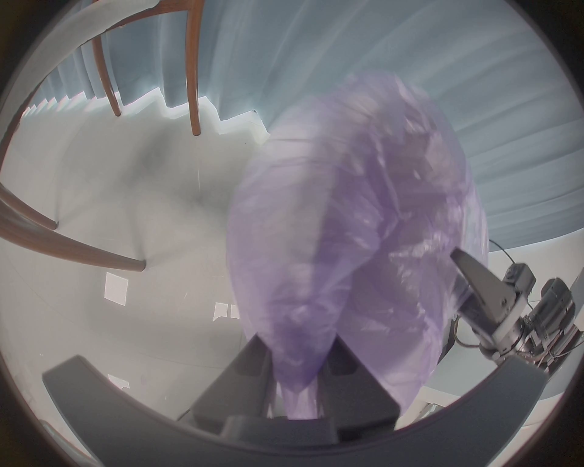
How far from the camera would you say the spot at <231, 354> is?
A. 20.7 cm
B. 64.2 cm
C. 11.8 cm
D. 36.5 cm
D

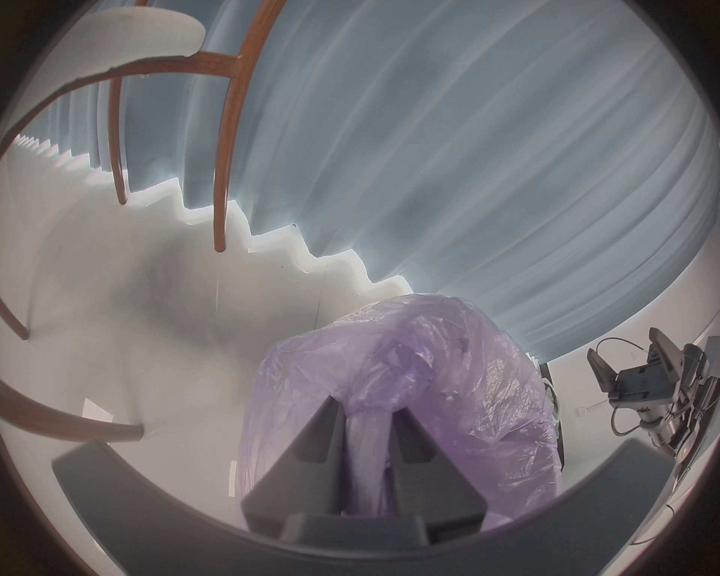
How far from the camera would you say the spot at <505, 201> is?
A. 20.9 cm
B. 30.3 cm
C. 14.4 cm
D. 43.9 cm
D

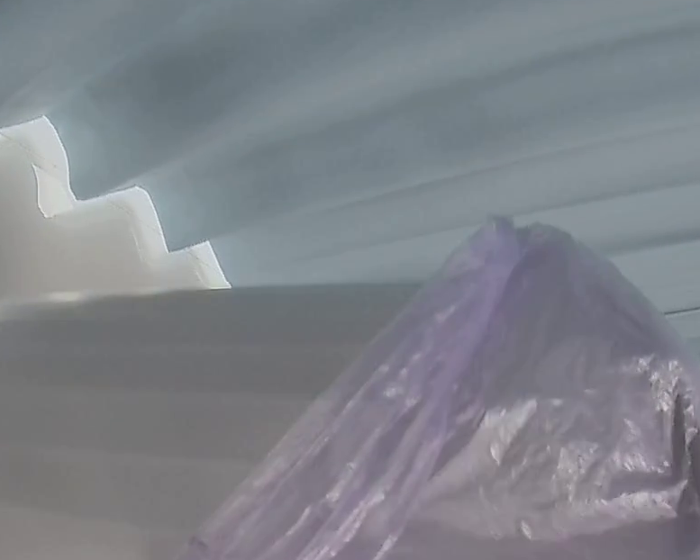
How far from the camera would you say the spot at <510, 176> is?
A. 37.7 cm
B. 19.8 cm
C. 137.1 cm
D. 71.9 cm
D

